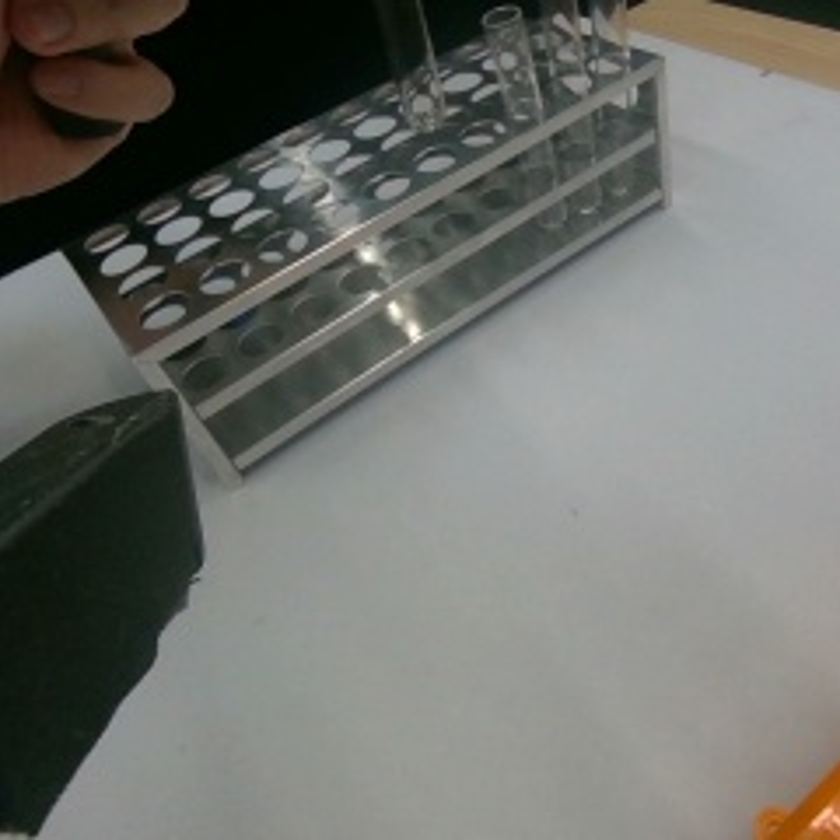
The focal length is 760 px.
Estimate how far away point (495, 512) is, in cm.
26.8
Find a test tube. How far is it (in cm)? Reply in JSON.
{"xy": [407, 43], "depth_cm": 31.3}
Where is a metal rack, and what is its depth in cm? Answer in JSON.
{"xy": [313, 260], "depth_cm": 27.0}
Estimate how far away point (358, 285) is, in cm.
29.6
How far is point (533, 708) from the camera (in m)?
0.218
